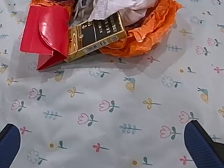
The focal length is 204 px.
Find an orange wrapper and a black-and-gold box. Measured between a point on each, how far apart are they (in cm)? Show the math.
Orange wrapper: pixel (153, 28), depth ≈ 27.7 cm
Black-and-gold box: pixel (96, 38), depth ≈ 27.1 cm
Gap in the image plane ≈ 8.0 cm
Depth gap = 27.7 - 27.1 = 0.6 cm
Distance = sqrt(gap in the image plane^2 + depth gap^2) = sqrt(8.0^2 + 0.6^2) = 8.0 cm
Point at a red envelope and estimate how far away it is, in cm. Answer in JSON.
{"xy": [47, 34], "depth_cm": 26.6}
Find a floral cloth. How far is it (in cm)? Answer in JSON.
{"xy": [67, 114], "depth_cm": 24.2}
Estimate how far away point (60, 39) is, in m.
0.28
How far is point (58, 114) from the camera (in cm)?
24.3
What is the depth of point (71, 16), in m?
0.34
